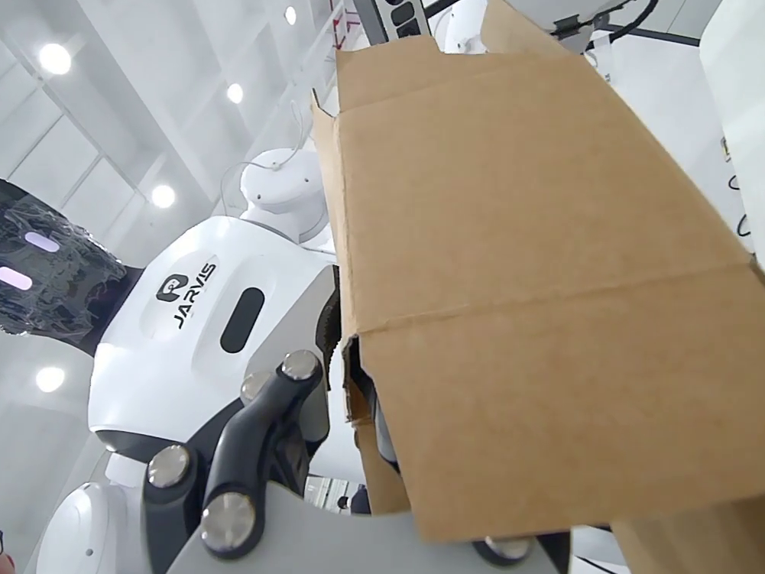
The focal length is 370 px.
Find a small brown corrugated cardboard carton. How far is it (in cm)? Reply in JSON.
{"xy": [575, 347], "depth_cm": 6.2}
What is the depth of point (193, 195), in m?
4.439
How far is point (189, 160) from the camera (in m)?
4.186
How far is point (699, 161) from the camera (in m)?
1.419
